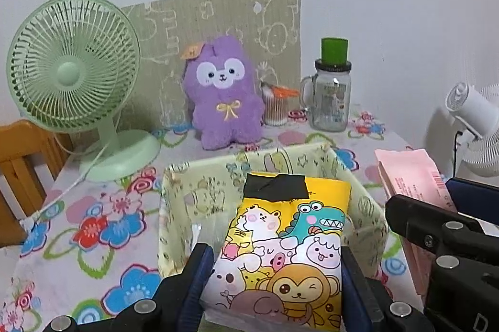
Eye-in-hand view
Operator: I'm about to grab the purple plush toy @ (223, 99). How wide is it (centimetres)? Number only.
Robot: 12.7
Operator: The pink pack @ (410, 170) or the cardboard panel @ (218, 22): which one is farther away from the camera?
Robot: cardboard panel
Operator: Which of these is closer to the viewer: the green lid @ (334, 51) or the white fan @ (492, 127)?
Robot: green lid
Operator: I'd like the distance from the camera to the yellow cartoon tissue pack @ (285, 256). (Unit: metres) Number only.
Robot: 0.106
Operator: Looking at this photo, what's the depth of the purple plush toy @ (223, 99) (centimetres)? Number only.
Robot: 51.5
